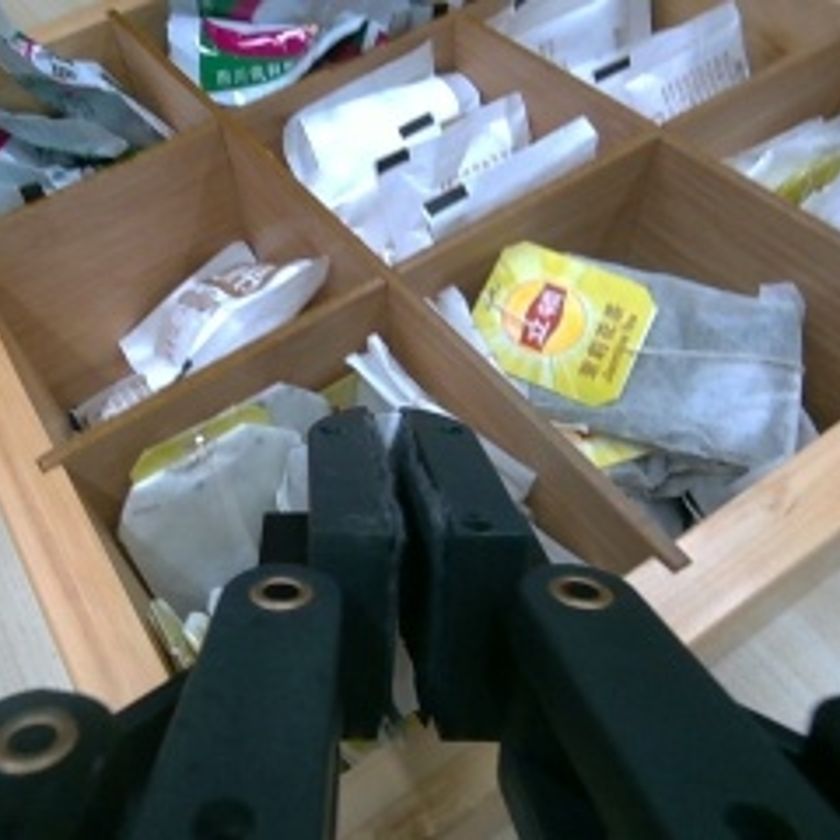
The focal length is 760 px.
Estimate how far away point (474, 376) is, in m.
0.13
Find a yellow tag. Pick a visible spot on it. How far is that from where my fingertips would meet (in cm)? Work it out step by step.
Where the fingertips would meet: at (377, 463), depth ≈ 11.2 cm
Yellow tag: at (561, 313), depth ≈ 14.9 cm
Forward = object depth - fingertip depth = 14.9 - 11.2 = 3.7 cm
Right of the fingertips ≈ 3.9 cm
Down from the fingertips ≈ -2.7 cm
Distance = sqrt(forward^2 + right^2 + down^2) = sqrt(3.7^2 + 3.9^2 + (-2.7)^2) = 6.0 cm
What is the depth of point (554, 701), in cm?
6.2
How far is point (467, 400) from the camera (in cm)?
13.5
